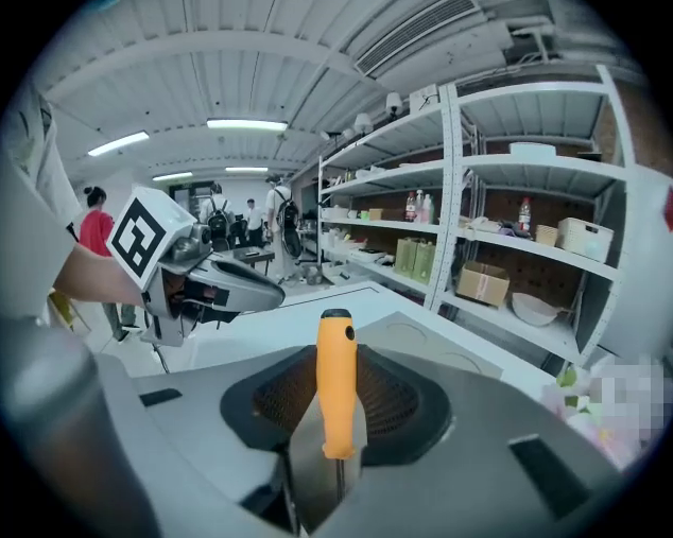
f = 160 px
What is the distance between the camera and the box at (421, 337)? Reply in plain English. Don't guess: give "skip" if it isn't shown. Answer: Seen from the camera, the box at (421, 337) lies at a depth of 0.261 m.
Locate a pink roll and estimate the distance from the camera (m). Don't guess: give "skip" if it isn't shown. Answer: skip
